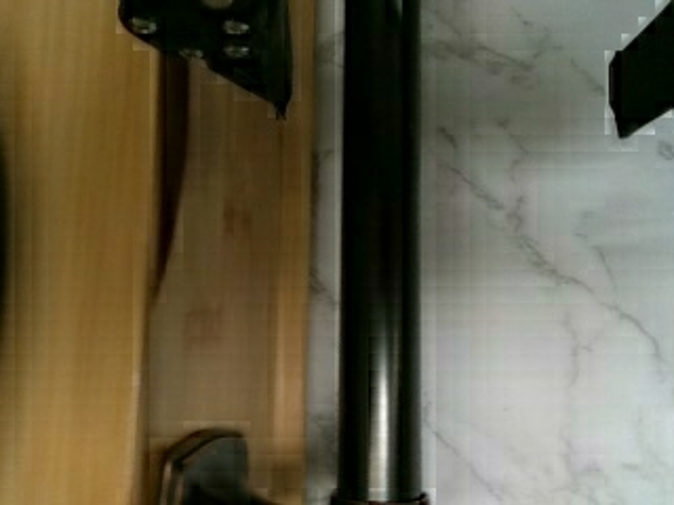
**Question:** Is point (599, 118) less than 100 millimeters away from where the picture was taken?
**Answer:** no

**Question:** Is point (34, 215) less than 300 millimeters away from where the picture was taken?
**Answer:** yes

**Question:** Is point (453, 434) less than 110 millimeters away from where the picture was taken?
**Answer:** no

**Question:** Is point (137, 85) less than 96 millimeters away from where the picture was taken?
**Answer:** no

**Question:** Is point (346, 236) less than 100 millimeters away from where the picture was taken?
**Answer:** no

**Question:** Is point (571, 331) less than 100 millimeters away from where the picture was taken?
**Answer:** no

